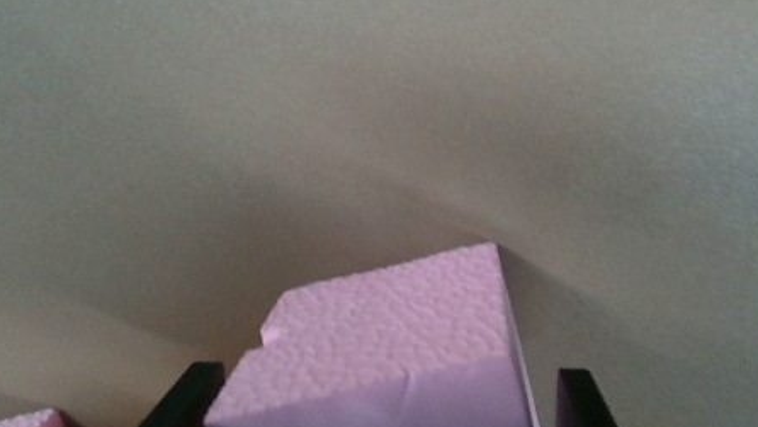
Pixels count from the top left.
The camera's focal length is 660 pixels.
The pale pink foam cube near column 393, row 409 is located 1.9 in from the end effector's fingertips.
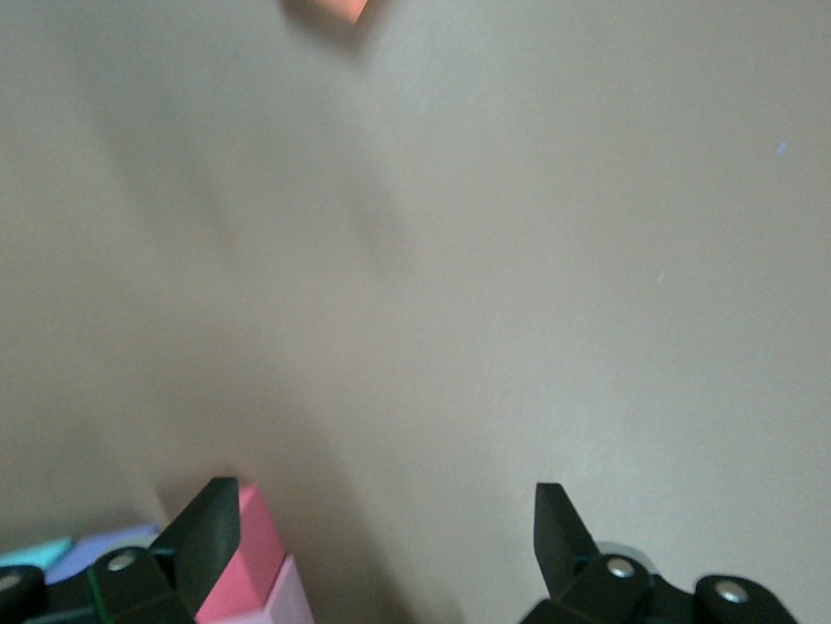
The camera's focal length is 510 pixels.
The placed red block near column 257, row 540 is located 8.9 in from the end effector's fingertips.
